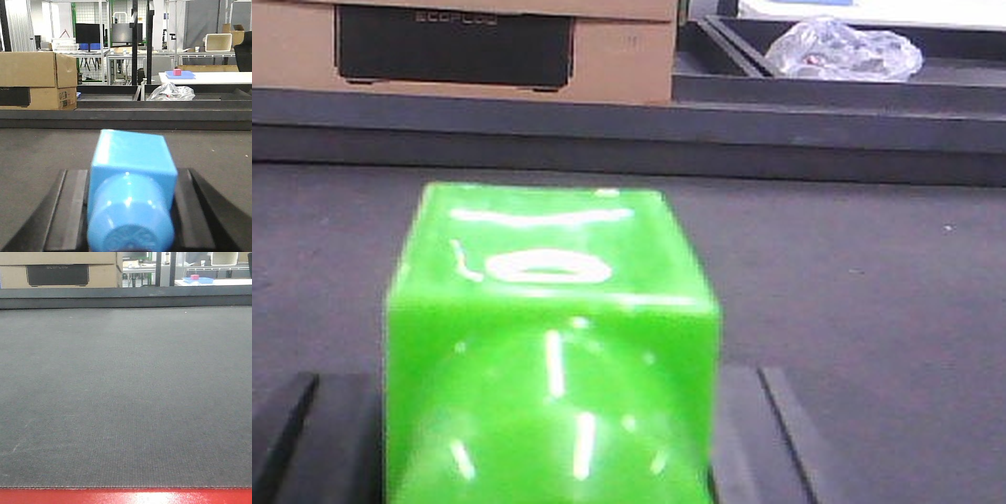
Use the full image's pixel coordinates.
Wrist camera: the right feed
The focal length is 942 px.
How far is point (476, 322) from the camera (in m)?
0.090
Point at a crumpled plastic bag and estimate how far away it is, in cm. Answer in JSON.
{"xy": [850, 47], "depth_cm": 171.9}
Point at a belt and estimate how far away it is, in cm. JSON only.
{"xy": [966, 321], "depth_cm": 73.6}
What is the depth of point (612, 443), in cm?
8.1
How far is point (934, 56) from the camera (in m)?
1.993
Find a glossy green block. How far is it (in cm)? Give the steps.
Position in the image: (547, 321)
Endpoints: (383, 423), (710, 423)
Size in pixels = 710 − 383 = 327 px
Physical size ≈ 3.1 cm
Distance = focal length × physical size / size in pixels = 942 × 3.1 / 327 = 8.9 cm
